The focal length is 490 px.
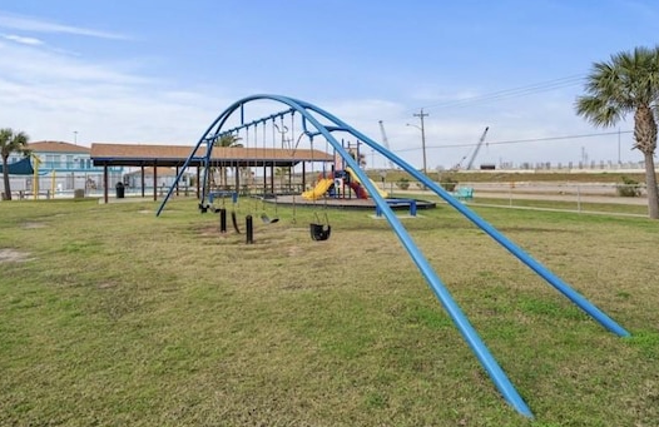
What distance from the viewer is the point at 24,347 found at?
422 cm

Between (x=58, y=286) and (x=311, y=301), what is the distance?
137 inches

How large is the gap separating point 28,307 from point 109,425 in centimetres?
327

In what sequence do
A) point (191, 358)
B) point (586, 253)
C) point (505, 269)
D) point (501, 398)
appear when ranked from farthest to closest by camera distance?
point (586, 253)
point (505, 269)
point (191, 358)
point (501, 398)

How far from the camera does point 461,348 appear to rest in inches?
163

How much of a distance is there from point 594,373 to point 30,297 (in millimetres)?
5990

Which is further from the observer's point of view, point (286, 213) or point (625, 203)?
point (625, 203)

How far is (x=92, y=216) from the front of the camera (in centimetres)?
1838

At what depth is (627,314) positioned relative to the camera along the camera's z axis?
5.08 m

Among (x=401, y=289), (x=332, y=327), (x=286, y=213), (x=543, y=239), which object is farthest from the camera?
(x=286, y=213)

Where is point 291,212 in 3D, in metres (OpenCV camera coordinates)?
(-1.46, -0.05, 18.85)

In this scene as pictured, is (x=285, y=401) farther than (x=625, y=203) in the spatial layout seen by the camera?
No

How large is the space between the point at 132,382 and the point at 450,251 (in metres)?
6.76

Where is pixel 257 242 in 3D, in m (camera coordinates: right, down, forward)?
(-1.57, 0.63, 10.75)

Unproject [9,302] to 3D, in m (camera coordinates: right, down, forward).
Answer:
(-3.66, 1.02, 5.69)

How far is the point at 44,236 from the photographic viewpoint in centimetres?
1212

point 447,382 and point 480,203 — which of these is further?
point 480,203

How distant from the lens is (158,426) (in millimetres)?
2897

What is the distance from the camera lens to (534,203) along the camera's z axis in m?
26.0

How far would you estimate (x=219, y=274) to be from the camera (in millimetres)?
7241

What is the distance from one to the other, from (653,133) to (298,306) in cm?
1590

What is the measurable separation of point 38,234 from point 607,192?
35569 millimetres

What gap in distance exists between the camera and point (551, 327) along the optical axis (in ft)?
15.4
